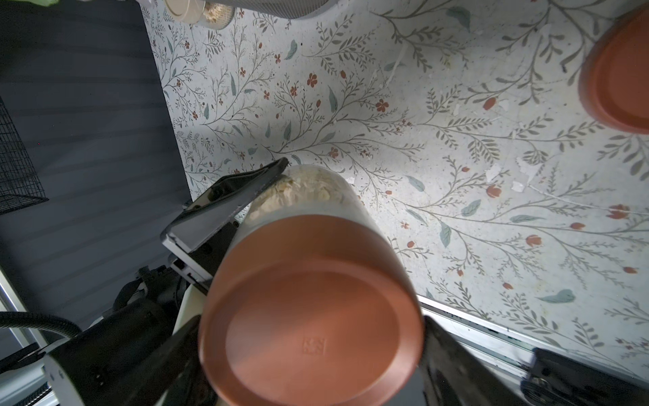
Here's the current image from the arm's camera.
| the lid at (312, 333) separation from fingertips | 2.0 centimeters |
